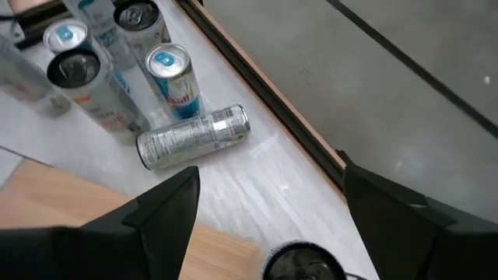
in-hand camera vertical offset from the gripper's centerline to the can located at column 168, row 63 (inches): up by 1.4
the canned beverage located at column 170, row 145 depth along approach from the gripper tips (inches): 8.7
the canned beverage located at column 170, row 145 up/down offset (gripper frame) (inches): down by 2.9
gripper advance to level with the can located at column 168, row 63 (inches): 8.4
